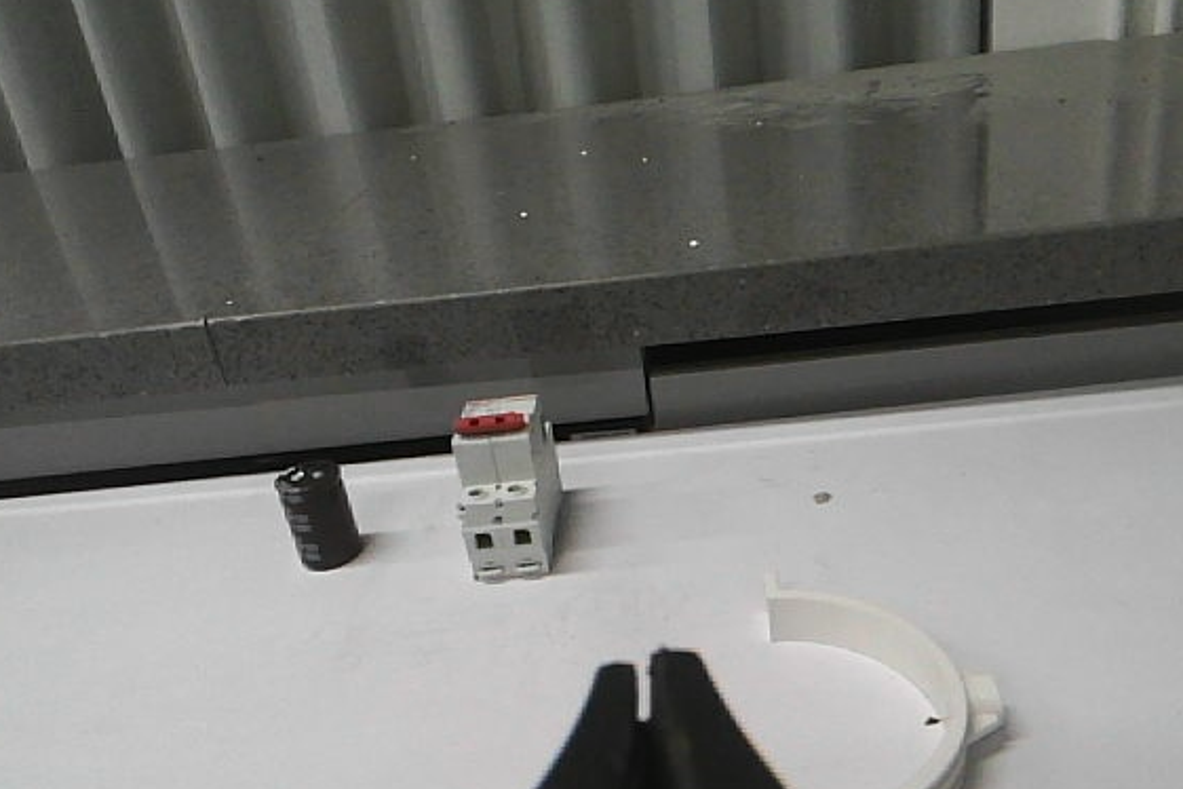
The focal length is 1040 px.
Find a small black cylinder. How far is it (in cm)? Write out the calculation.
Pixel: (311, 490)
Opposite edges: (302, 465), (336, 567)
Size in pixels = sqrt((336 - 302)^2 + (567 - 465)^2) = 108 px
Real size ≈ 5.3 cm
Distance from the camera = focal length * real size / size in pixels = 1040 * 5.3 / 108 = 51.0 cm
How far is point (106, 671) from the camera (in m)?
0.455
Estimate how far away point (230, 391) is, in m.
0.579
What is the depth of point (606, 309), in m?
0.551
